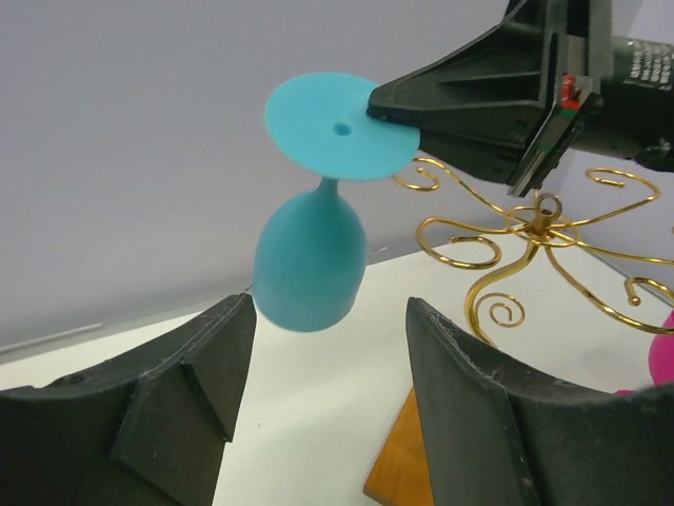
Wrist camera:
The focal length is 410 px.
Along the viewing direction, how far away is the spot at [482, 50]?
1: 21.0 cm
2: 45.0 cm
1
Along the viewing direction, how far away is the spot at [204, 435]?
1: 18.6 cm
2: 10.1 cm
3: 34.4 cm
2
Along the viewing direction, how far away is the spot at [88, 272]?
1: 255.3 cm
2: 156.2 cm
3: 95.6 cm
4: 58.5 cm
4
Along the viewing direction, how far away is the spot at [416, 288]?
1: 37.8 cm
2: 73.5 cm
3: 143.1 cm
2
